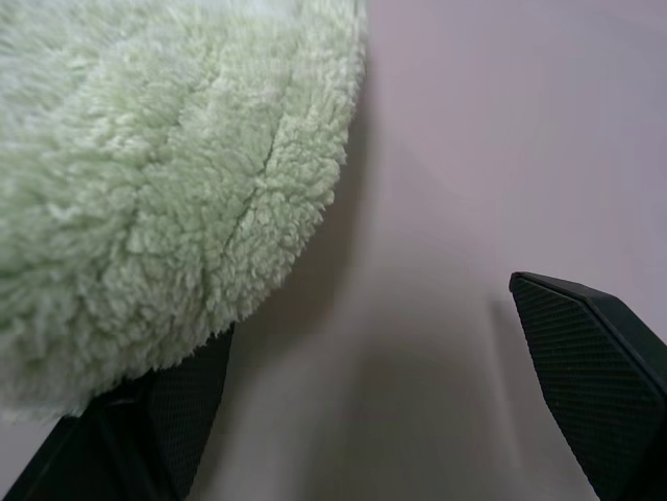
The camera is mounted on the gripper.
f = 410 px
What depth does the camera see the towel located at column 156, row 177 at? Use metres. 0.059 m
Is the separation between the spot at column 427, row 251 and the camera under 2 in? no
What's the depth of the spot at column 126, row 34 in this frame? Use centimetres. 6.7 cm
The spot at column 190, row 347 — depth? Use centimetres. 6.2 cm
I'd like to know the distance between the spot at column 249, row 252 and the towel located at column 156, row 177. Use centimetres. 1.8 cm
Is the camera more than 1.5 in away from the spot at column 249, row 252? yes
